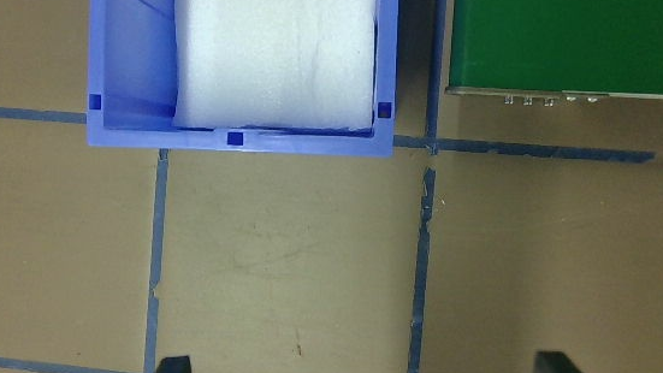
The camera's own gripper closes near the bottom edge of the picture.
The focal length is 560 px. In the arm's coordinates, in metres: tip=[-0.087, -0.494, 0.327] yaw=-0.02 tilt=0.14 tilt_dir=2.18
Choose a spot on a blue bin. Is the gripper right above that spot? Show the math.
Blue bin: pixel (131, 73)
Where the gripper would land: (365, 233)
Error right in the image ≈ -0.166 m
Error up in the image ≈ 0.129 m
Image right, in the arm's axes = (cos(yaw), sin(yaw)) = (cos(-0.02), sin(-0.02)) = (1.000, -0.020)
Image up, in the arm's axes = (-sin(yaw), cos(yaw)) = (0.020, 1.000)
Move = error right × image right + error up × image up = -0.166 × (1.000, -0.020) + 0.129 × (0.020, 1.000) = (-0.163, 0.132) m
Goal = tip + move = (-0.087, -0.494) + (-0.163, 0.132) = (-0.250, -0.362) m
Distance to move = √((-0.163)² + 0.132²) = 0.210 m
Lined up (within 0.02 m)? 0.210 ≥ 0.02, so no
